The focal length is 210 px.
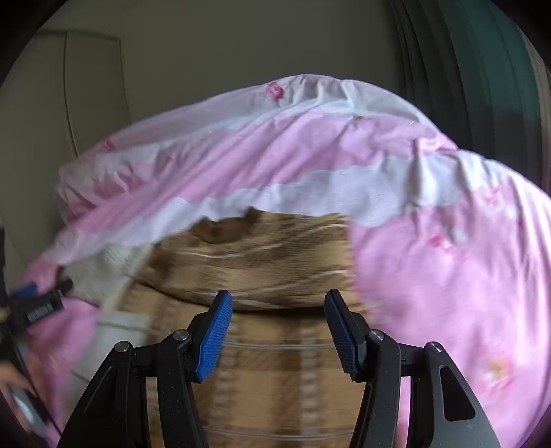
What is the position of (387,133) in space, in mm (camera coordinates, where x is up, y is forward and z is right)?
(255, 432, 270)

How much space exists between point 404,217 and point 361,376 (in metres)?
0.300

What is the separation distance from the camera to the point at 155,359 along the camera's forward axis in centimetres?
6.2

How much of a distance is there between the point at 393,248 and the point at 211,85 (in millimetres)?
2281

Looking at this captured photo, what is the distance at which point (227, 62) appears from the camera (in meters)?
1.561

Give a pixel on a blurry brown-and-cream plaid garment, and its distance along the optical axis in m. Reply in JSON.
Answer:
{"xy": [276, 362], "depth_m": 0.175}

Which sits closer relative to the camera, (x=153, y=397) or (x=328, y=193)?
(x=153, y=397)

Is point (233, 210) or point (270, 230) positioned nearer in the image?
point (270, 230)

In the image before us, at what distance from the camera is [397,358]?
0.057 metres

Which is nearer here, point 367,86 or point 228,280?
point 228,280

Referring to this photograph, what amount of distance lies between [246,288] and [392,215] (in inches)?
9.74

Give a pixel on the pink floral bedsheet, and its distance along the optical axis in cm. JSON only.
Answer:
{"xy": [448, 276], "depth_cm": 20.8}

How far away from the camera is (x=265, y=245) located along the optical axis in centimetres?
30.0

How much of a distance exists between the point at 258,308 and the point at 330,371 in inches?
3.99

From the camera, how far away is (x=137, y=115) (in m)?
1.727

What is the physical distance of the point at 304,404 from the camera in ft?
0.446

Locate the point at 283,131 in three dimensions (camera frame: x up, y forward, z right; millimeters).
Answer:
(253, 471, 11)

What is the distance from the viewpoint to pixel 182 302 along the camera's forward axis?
9.33 inches

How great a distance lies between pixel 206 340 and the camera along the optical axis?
74mm
